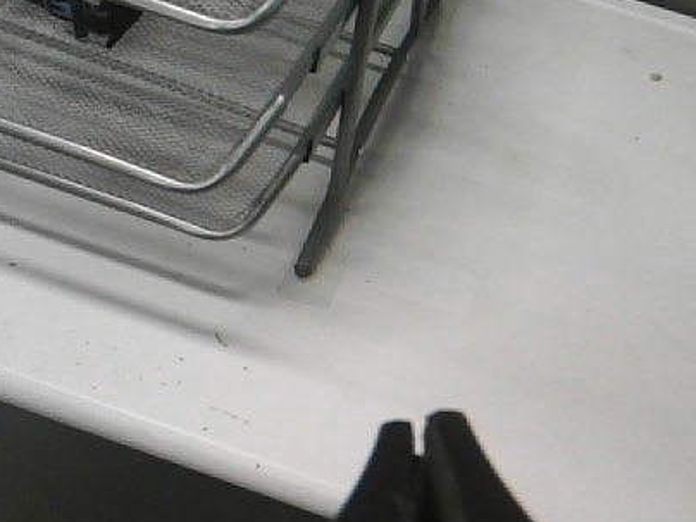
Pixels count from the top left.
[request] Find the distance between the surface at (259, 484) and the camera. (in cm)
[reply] about 40.8 cm
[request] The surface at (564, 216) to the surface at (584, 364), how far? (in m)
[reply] about 0.107 m
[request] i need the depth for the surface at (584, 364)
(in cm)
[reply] about 45.8 cm
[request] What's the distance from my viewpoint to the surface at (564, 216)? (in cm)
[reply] about 52.3 cm
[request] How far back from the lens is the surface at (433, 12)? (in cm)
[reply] about 63.2 cm
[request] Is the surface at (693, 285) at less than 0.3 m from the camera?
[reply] nope
